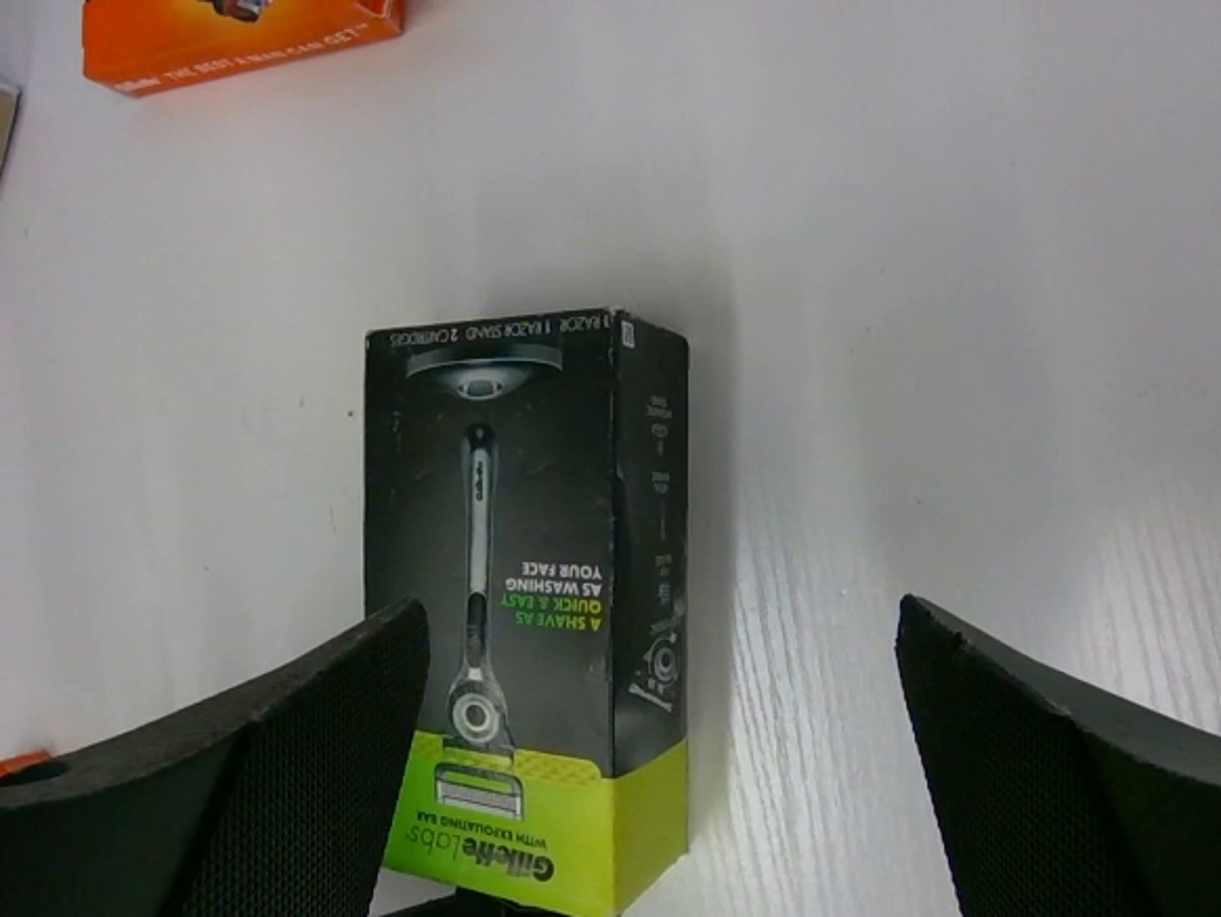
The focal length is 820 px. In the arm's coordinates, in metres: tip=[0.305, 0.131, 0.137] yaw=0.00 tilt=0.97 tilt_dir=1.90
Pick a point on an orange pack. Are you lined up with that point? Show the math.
Orange pack: pixel (147, 47)
Where the gripper would land, going straight down: (827, 579)
Gap right in the picture ≈ -0.300 m
Gap up in the picture ≈ 0.236 m
Picture right, in the arm's axes = (cos(yaw), sin(yaw)) = (cos(0.00), sin(0.00)) = (1.000, 0.000)
Picture up, in the arm's axes = (-sin(yaw), cos(yaw)) = (0.000, 1.000)
Move = gap right × picture right + gap up × picture up = -0.300 × (1.000, 0.000) + 0.236 × (0.000, 1.000) = (-0.300, 0.236) m
New position = tip + move = (0.305, 0.131) + (-0.300, 0.236) = (0.005, 0.367) m
Distance to move = √((-0.300)² + 0.236²) = 0.382 m
Lined up (within 0.02 m)? 0.382 ≥ 0.02, so no
